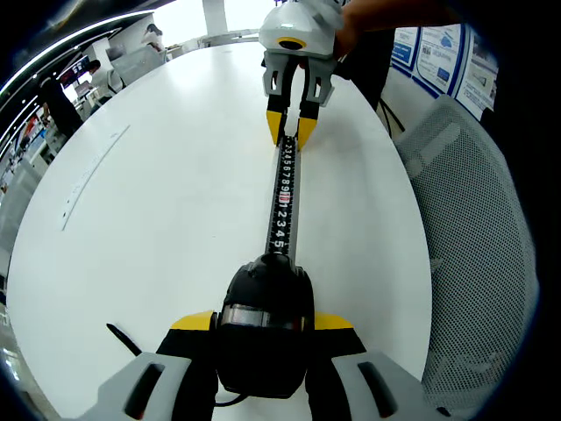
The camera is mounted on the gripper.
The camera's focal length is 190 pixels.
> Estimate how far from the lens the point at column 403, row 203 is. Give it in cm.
Approx. 19.8 centimetres.
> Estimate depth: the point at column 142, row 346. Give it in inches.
Approx. 4.8 inches.
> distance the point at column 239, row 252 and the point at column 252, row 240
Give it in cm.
Approx. 1.7 centimetres.
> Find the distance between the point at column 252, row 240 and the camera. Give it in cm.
Approx. 17.7 centimetres.
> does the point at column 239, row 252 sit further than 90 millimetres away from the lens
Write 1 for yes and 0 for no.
1
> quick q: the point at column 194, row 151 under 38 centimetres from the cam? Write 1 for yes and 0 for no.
1
